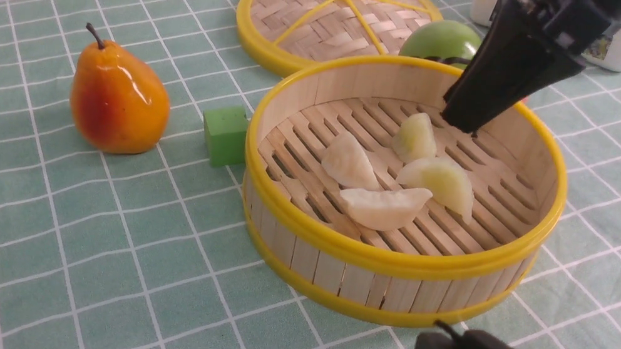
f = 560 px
The estimated width of the steamer is 212 millimetres.
The green block has a depth from the camera of 455 millimetres.
Relative to the camera, the steamer sits at a depth of 325 millimetres.
Seen from the camera, the flat woven lid lies at a depth of 581 millimetres.
